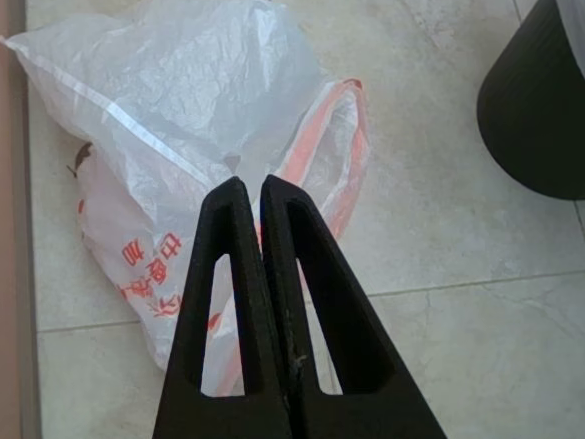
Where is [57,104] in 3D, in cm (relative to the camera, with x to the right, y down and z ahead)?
(-21.1, -10.3, 56.1)

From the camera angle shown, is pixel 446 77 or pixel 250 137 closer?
pixel 250 137

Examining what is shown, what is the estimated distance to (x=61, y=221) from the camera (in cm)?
66.6

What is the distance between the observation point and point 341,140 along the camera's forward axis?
732 mm

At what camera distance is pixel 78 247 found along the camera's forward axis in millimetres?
659

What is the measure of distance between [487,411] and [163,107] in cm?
44.5

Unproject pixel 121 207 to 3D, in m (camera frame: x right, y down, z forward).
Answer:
(-0.145, -0.010, 0.535)

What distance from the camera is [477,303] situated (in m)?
0.728

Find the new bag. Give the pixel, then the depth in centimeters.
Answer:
(181,89), 56.7 centimeters

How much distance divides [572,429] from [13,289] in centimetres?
56.8

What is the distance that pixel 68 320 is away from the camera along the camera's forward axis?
63.0cm

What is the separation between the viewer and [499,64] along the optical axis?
2.431ft

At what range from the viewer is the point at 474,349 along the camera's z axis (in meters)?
0.712

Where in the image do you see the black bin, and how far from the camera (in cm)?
(552, 128), 69.4 cm

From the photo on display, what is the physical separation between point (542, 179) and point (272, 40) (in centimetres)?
34.9

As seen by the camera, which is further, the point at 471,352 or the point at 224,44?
the point at 471,352

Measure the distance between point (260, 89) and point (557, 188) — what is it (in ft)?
1.209

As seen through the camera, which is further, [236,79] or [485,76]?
[485,76]

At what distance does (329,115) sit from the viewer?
70.5cm
